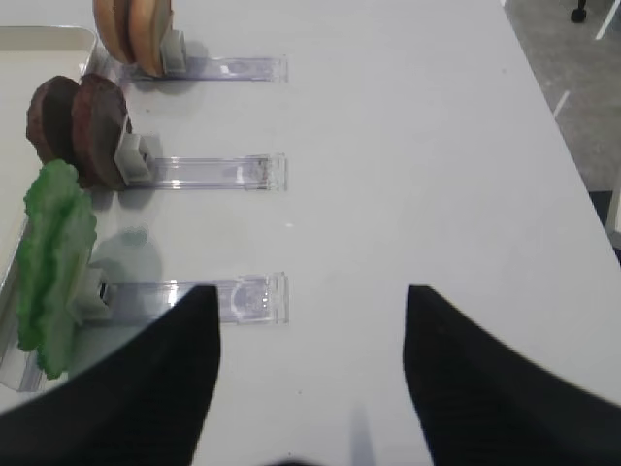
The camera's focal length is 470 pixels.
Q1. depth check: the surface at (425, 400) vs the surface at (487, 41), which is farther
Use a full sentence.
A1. Between the surface at (425, 400) and the surface at (487, 41), the greater distance from the camera belongs to the surface at (487, 41).

